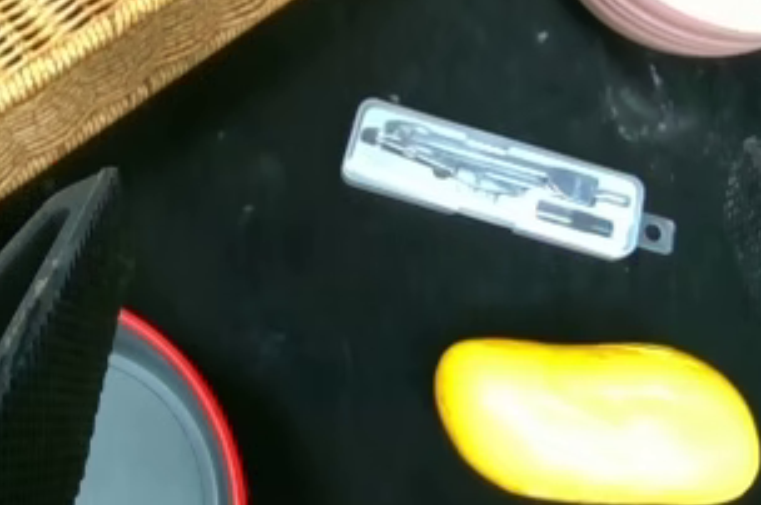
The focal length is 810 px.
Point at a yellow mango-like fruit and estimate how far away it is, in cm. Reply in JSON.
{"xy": [609, 426], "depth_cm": 27.8}
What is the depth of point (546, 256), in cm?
33.9
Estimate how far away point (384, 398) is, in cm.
31.2
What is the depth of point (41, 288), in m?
0.091
